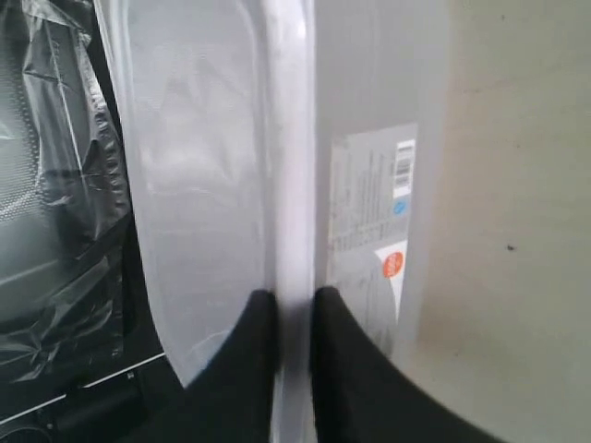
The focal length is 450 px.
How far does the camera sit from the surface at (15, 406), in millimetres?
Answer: ~353 mm
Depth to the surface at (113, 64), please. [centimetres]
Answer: ~37.2 cm
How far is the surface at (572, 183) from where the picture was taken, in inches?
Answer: ~4.6 in
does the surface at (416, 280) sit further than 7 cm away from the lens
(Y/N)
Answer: Y
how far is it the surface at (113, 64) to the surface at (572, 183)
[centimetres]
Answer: ~35.2 cm
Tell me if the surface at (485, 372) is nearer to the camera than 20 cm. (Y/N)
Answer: Y
